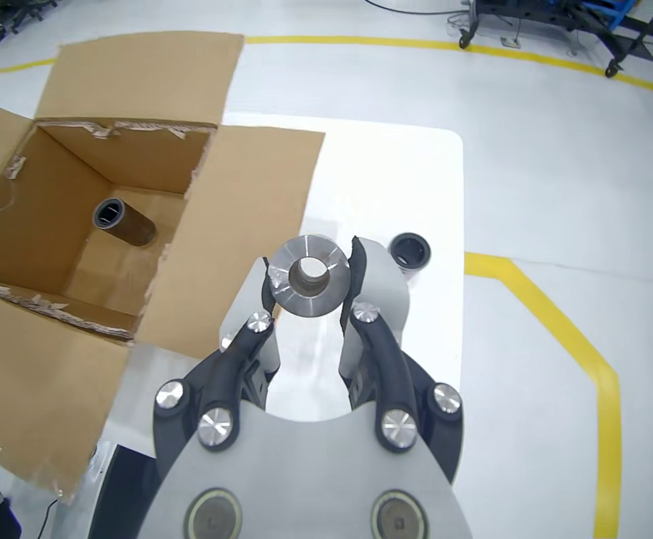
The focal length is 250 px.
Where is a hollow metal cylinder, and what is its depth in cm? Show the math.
Location: (114, 216)
Opposite edges: (117, 237), (132, 207)
Size in the image = √((132 − 117)² + (237 − 207)²) = 34 px
Physical size ≈ 4.9 cm
Depth = focal length × physical size / size in the image = 250 × 4.9 / 34 = 36.0 cm
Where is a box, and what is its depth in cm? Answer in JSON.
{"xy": [128, 118], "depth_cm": 27.5}
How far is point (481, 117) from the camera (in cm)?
121.4
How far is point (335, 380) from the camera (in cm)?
32.0
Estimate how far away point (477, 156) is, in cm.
112.9
